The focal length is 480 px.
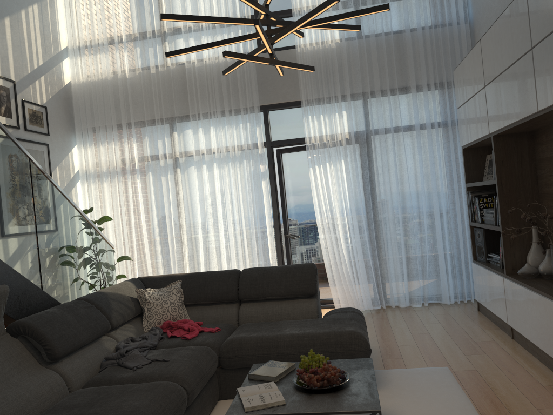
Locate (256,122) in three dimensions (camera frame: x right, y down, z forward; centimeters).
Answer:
(-23, -99, 555)

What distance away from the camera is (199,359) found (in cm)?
289

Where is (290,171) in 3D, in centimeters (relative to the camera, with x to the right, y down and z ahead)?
(17, -45, 597)

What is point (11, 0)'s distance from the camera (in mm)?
5011

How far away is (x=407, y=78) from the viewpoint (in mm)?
5335

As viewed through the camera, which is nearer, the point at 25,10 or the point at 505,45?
the point at 505,45

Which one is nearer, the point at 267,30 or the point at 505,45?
the point at 267,30

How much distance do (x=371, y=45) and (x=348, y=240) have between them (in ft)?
7.21

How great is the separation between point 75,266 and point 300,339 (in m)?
1.83

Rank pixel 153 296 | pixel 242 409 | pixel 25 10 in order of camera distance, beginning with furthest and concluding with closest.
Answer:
pixel 25 10 > pixel 153 296 > pixel 242 409

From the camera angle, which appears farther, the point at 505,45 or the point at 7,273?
the point at 505,45

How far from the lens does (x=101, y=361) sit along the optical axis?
2988 mm

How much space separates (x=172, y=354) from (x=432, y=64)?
13.8 feet

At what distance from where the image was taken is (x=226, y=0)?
5.62 m

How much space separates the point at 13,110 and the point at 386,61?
3.98 meters

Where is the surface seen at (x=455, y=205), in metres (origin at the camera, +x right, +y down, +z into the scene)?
(1.99, -0.02, 5.32)

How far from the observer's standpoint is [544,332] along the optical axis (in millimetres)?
3189

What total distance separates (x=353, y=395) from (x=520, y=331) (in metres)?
2.03

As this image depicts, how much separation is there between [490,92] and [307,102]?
224 centimetres

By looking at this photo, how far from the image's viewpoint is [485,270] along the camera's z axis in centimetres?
443

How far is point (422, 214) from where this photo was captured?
530cm

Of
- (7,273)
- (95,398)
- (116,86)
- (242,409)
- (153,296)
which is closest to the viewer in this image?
(242,409)

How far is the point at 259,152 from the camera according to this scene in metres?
5.55
